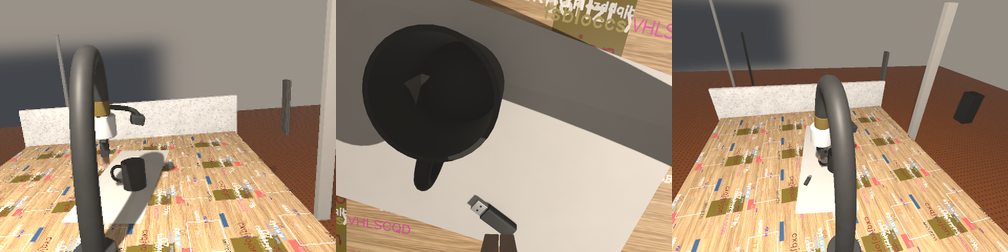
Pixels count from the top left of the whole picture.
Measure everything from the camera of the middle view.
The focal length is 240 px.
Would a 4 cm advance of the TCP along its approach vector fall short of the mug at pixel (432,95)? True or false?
true
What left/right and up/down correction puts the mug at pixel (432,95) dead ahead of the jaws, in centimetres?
left by 5.6, then up by 6.8
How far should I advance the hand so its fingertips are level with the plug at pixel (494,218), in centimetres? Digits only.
9.2
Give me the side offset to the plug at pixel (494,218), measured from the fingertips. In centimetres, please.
left by 0.6
